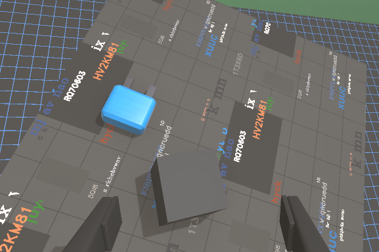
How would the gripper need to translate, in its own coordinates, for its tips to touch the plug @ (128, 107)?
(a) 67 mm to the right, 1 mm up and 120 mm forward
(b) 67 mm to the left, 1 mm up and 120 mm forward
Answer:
b
